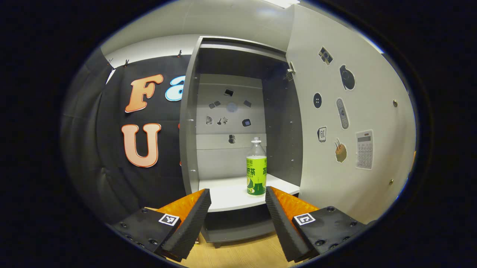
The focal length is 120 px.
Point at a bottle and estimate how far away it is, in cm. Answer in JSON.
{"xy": [255, 155], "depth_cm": 34.0}
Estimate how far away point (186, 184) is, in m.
0.233
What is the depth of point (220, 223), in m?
0.355
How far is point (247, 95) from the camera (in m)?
0.617
